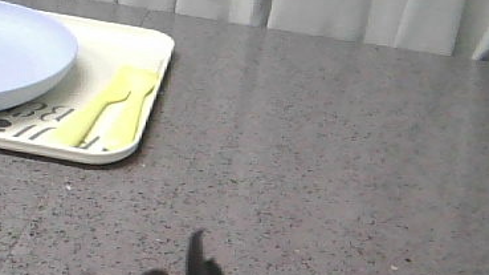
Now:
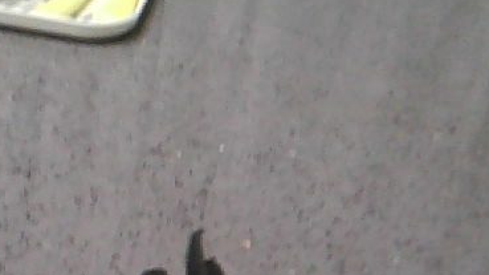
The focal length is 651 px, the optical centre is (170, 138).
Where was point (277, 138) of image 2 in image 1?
[257, 273]
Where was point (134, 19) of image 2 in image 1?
[136, 143]
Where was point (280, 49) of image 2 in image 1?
[264, 169]
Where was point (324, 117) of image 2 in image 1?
[298, 248]
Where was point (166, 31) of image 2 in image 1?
[164, 151]
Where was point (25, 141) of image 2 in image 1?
out of view
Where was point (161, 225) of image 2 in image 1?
out of view
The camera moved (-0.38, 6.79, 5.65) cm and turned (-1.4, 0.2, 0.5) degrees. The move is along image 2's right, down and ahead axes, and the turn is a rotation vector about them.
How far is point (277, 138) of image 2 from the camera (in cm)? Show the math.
In image 1: (257, 273)
Lens distortion: small
Corrected for the turn = (257, 273) rotated by (1.4, -0.2, -0.5) degrees = (255, 256)
Parallax in y = 256 - 138 = 118 px
Pixels from centre = 256 - 138 = 118 px
Depth = (focal length * move down - pixels from centre * move ahead) / parallax = (651 * 6.79 - 118 * 5.65) / 118 = (4420.29 - 666.7) / 118 = 3753.59 / 118 = 31.8 cm
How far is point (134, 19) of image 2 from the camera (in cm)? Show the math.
In image 1: (136, 143)
Lens distortion: small
Corrected for the turn = (136, 143) rotated by (1.4, -0.2, -0.5) degrees = (134, 127)
Parallax in y = 127 - 19 = 108 px
Pixels from centre = 127 - 138 = -11 px
Depth = (focal length * move down - pixels from centre * move ahead) / parallax = (651 * 6.79 - (-11) * 5.65) / 108 = (4420.29 - (-62.15)) / 108 = 4482.44 / 108 = 41.5 cm
